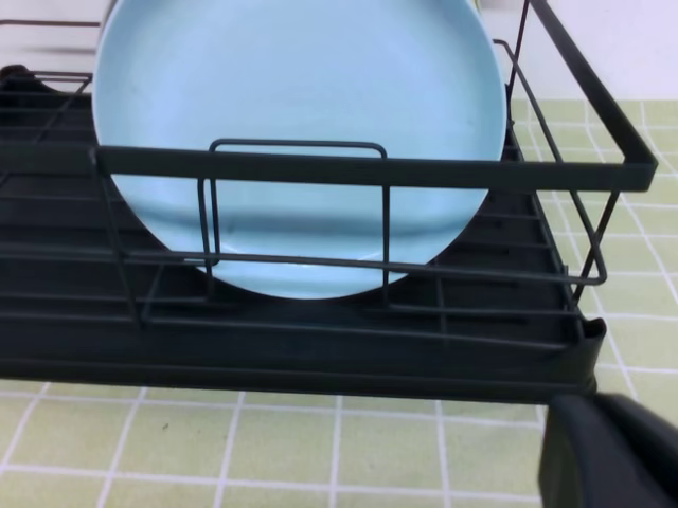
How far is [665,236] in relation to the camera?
0.453 metres

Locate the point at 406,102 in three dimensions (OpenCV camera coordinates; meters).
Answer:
(0.041, -0.088, 0.334)

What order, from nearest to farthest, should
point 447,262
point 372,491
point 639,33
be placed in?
1. point 372,491
2. point 447,262
3. point 639,33

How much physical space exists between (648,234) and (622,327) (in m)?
0.106

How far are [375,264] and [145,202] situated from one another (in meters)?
0.130

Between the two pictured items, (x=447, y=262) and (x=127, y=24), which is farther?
(x=447, y=262)

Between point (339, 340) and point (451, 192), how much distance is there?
9.9 cm

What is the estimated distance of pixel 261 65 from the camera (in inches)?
12.84

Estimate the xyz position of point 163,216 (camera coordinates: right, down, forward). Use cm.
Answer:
(-9.1, -3.1, 35.7)

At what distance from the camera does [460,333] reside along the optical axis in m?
0.350

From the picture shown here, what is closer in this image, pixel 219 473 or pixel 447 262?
pixel 219 473

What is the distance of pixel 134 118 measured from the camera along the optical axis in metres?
0.329

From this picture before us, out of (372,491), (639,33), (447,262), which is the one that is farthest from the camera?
(639,33)

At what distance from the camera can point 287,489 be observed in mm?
297

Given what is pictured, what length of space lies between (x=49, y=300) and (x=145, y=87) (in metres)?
0.136

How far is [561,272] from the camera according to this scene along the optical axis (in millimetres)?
377

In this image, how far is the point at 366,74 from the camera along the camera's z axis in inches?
12.96

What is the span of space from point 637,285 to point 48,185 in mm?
400

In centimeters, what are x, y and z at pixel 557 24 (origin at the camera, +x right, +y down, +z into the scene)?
(13.3, -14.3, 37.5)

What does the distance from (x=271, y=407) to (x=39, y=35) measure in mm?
439

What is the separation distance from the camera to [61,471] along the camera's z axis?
0.995 feet

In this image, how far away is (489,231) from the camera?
1.391 ft

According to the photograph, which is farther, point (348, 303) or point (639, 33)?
point (639, 33)
